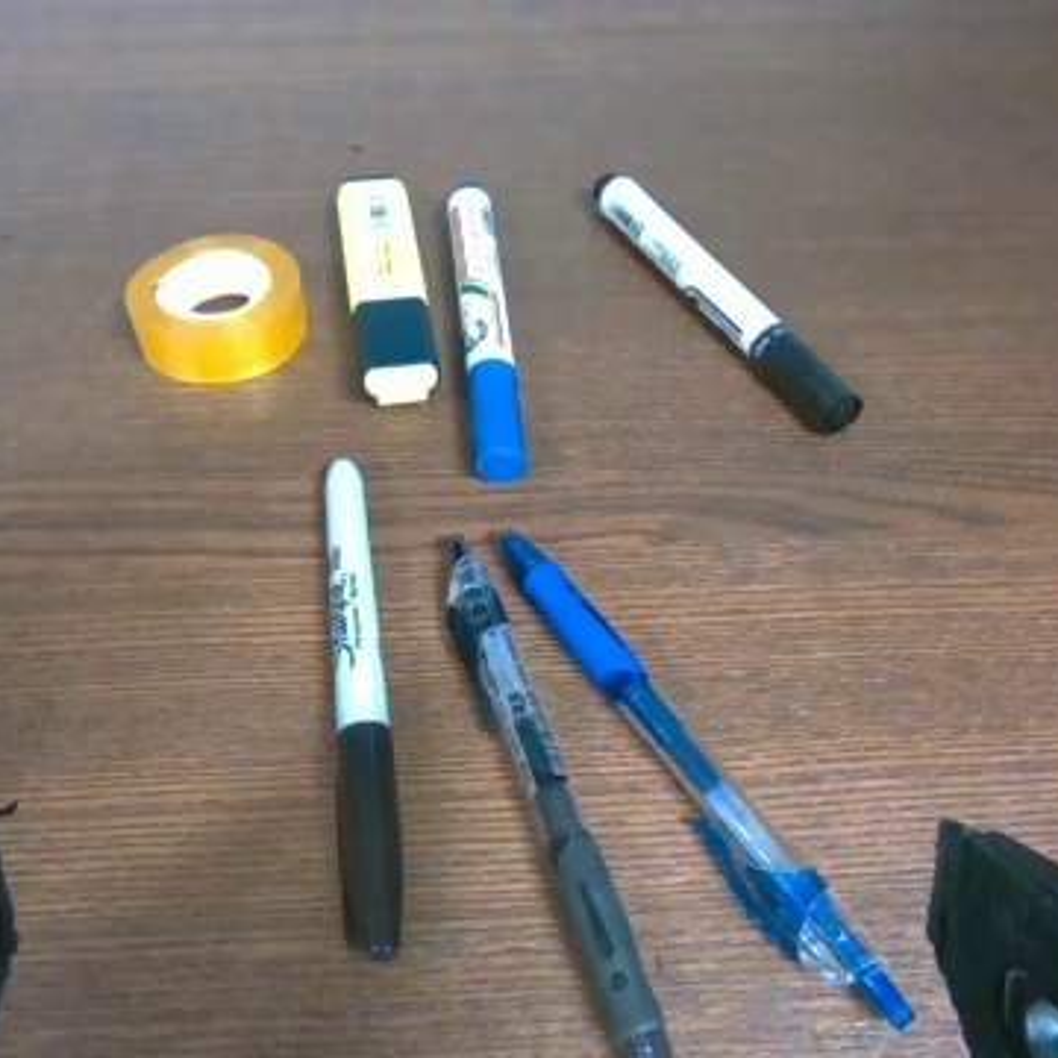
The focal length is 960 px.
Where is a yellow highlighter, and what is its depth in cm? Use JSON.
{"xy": [386, 289], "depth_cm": 30.9}
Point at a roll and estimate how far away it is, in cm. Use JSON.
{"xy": [216, 295], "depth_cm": 30.8}
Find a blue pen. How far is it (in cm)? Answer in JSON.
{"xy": [786, 894], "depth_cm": 19.7}
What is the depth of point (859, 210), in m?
0.373
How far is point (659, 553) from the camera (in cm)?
26.4
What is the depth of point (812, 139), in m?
0.407
